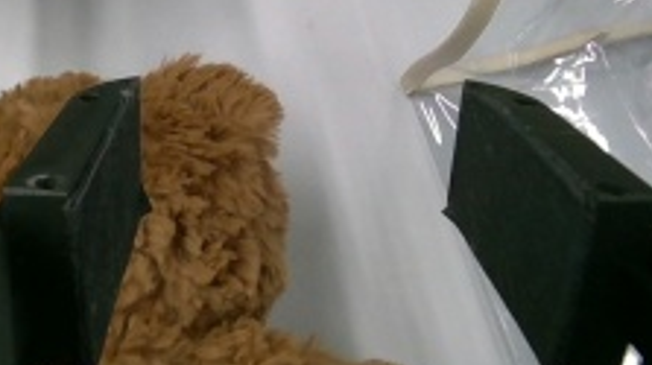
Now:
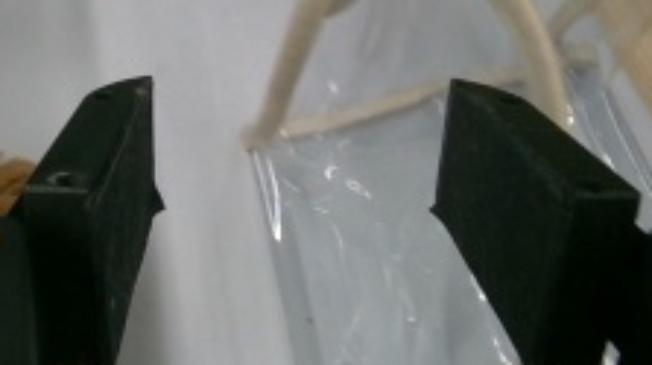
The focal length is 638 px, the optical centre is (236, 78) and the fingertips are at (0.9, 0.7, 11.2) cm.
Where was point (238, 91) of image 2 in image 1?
[390, 44]
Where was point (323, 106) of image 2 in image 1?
[503, 46]
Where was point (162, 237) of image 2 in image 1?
[328, 181]
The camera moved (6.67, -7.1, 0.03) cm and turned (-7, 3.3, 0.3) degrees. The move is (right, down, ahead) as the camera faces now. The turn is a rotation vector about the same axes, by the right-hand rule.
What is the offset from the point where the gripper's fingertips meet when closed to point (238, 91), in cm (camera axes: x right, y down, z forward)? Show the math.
Match in image 1: (390, 44)
Lens distortion: small
Corrected for the turn = (390, 44) rotated by (7, -3.3, -0.3) degrees = (353, -35)
Shift in y = -35 - 91 = -126 px
Pixels from centre = -35 - 78 = -113 px
Depth = (focal length × move down - pixels from centre × move ahead) / shift = (638 × (-7.1) - (-113) × 0.03) / (-126) = (-4529.8 - (-3.39)) / (-126) = -4526.41 / (-126) = 35.9 cm
Right of the camera = (x - centre x) × depth / focal length = (238 - 236) × 35.9 / 638 = 0.1 cm
Down from the camera = (y - centre y) × depth / focal length = (91 - 78) × 35.9 / 638 = 0.7 cm
Offset = (right, down, depth) - fingertips = (0.1, 0.7, 35.9) - (0.9, 0.7, 11.2) = (-0.8, 0.0, 24.7) cm
Is that point where the fingertips would close? no
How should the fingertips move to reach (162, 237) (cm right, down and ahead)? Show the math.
Match in image 1: (328, 181)
Lens distortion: small
Corrected for the turn = (328, 181) rotated by (7, -3.3, -0.3) degrees = (290, 101)
Shift in y = 101 - 237 = -136 px
Pixels from centre = 101 - 78 = 23 px
Depth = (focal length × move down - pixels from centre × move ahead) / shift = (638 × (-7.1) - 23 × 0.03) / (-136) = (-4529.8 - 0.69) / (-136) = -4530.49 / (-136) = 33.3 cm
Right of the camera = (x - centre x) × depth / focal length = (162 - 236) × 33.3 / 638 = -3.9 cm
Down from the camera = (y - centre y) × depth / focal length = (237 - 78) × 33.3 / 638 = 8.3 cm
Offset = (right, down, depth) - fingertips = (-3.9, 8.3, 33.3) - (0.9, 0.7, 11.2) = (-4.8, 7.6, 22.1) cm
Is that point where the fingertips would close? no
